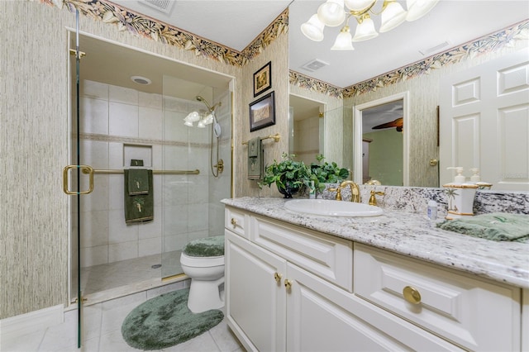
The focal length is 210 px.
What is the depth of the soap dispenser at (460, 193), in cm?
74.0
